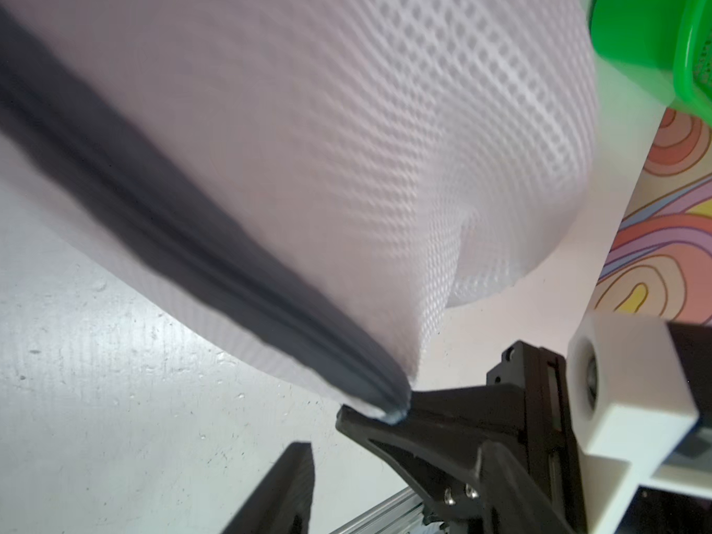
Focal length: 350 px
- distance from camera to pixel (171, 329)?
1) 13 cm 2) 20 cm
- 2
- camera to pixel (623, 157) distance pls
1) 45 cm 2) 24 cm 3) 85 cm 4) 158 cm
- 1
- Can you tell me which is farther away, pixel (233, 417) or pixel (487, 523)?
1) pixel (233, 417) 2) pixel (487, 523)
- 1
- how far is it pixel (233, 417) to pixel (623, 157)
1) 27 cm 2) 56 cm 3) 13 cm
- 2
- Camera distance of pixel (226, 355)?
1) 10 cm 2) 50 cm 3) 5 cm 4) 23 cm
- 4
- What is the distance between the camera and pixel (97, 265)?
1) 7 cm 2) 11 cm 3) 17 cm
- 3
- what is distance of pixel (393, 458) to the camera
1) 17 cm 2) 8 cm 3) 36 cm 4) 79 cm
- 1
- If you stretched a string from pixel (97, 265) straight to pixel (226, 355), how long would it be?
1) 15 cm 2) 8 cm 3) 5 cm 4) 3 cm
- 2
